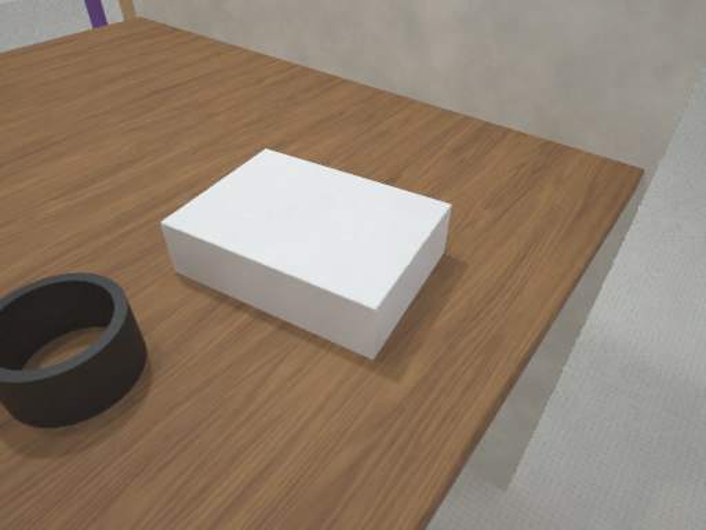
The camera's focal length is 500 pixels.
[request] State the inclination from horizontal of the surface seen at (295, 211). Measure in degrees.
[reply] 0 degrees
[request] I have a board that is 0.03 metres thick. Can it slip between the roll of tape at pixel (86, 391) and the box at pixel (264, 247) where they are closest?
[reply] Yes
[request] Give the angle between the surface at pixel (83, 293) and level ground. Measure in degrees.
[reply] 90 degrees
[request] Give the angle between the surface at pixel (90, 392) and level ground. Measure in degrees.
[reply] 90 degrees
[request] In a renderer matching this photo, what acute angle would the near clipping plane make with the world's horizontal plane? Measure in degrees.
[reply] 49 degrees
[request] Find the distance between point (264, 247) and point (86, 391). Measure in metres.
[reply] 0.15 metres
